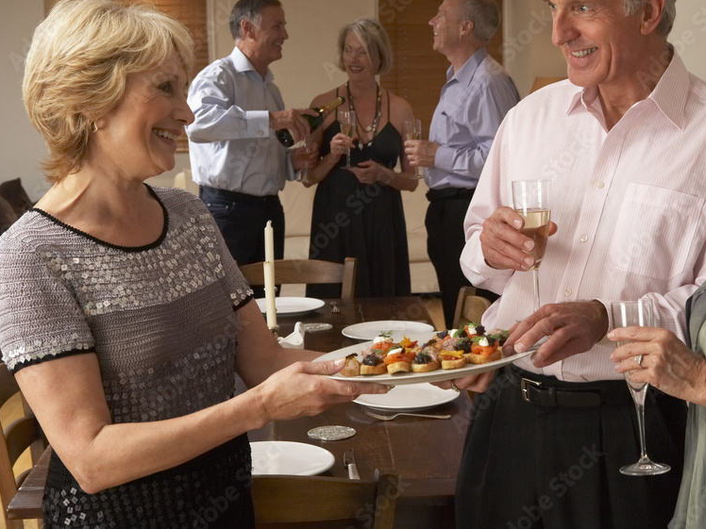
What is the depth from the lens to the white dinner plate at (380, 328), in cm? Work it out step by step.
Edges: (341, 330), (434, 330)
True size across the line of sight ≈ 26.8 cm
Size in the image = 434 - 341 = 93 px
Focal length ≈ 900 px
Depth = focal length · true size / size in the image = 900 · 26.8 / 93 = 259.4 cm
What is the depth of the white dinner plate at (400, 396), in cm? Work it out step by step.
Edges: (355, 402), (459, 393)
True size across the line of sight ≈ 22.9 cm
Size in the image = √((459 - 355)² + (402 - 393)²) = 104 px
Depth = focal length · true size / size in the image = 900 · 22.9 / 104 = 198.2 cm
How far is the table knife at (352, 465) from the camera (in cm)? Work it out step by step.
Edges: (347, 450), (355, 480)
True size across the line of sight ≈ 5.5 cm
Size in the image = √((355 - 347)² + (480 - 450)²) = 31 px
Depth = focal length · true size / size in the image = 900 · 5.5 / 31 = 159.7 cm
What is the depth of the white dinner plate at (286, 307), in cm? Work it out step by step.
Edges: (257, 304), (324, 304)
True size across the line of sight ≈ 22.7 cm
Size in the image = 324 - 257 = 67 px
Depth = focal length · true size / size in the image = 900 · 22.7 / 67 = 304.9 cm
